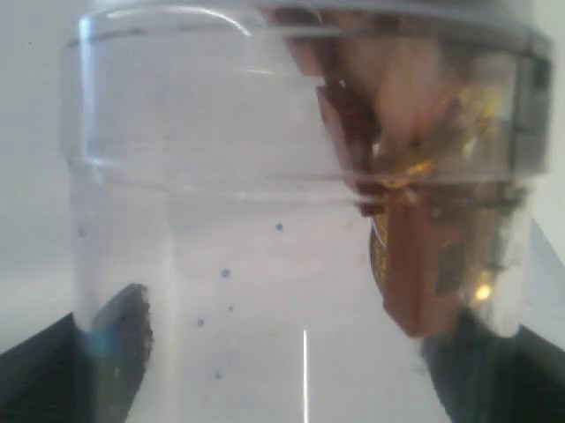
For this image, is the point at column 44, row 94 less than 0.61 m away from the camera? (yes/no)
yes
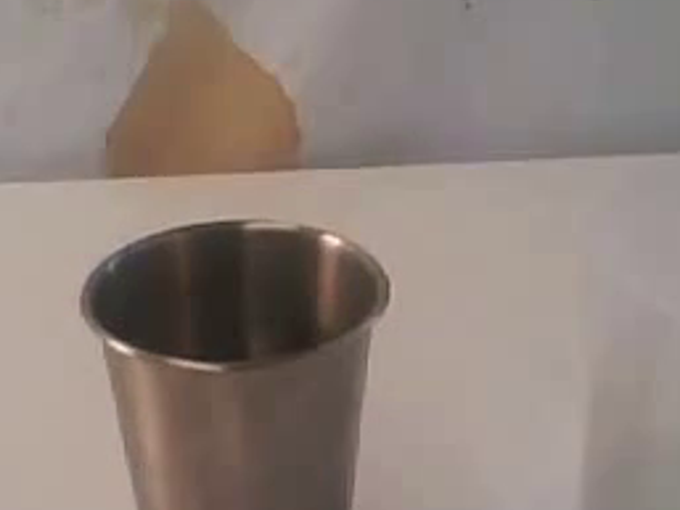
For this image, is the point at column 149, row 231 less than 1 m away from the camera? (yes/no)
yes
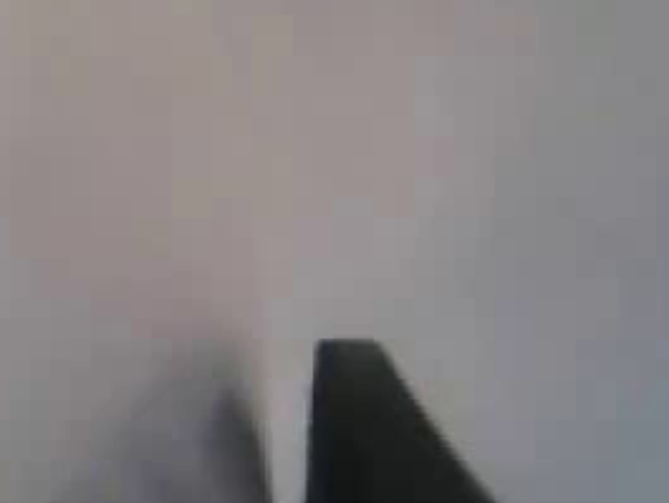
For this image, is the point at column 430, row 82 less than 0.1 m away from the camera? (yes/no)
no
